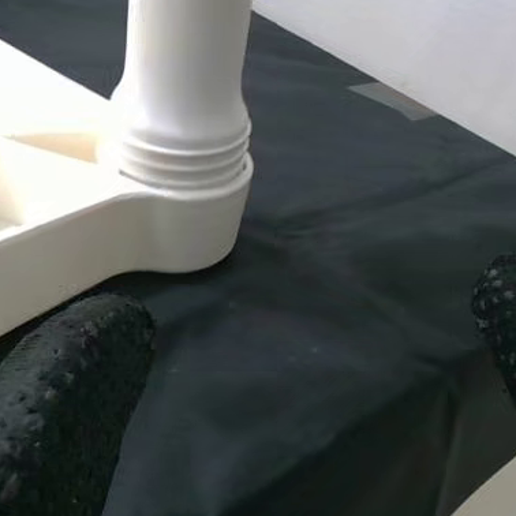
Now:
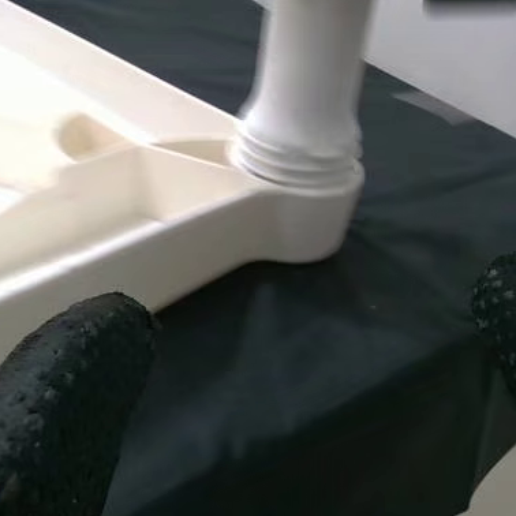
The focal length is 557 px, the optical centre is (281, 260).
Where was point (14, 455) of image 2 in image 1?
on the gripper
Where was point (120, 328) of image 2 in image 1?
on the gripper
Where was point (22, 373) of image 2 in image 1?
on the gripper
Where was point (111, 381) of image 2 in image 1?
on the gripper
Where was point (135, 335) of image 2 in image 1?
on the gripper
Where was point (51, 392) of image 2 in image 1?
on the gripper
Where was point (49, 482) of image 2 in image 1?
on the gripper
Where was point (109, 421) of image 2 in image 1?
on the gripper
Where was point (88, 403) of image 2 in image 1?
on the gripper
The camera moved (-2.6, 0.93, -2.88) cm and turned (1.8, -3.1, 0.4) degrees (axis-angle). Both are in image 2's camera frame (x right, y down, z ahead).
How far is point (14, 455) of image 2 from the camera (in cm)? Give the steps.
Same point in image 1: it moves with the camera, so can't triangulate
Estimated depth ≈ 5.7 cm
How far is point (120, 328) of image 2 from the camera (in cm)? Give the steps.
Same point in image 1: it moves with the camera, so can't triangulate
Estimated depth ≈ 8.4 cm
